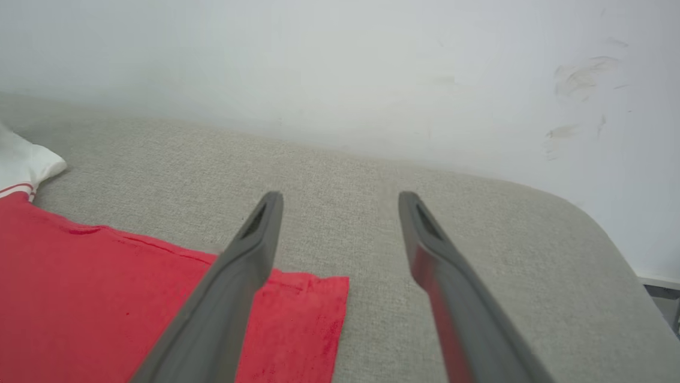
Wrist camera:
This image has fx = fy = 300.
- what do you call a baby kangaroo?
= a joey
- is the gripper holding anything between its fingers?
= no, nothing's between them
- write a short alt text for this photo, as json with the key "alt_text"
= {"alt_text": "two gripper fingers over a grey fabric surface with a red cloth on it, in front of a pale wall"}
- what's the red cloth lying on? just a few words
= a grey fabric surface
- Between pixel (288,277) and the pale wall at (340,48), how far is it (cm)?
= 36.0
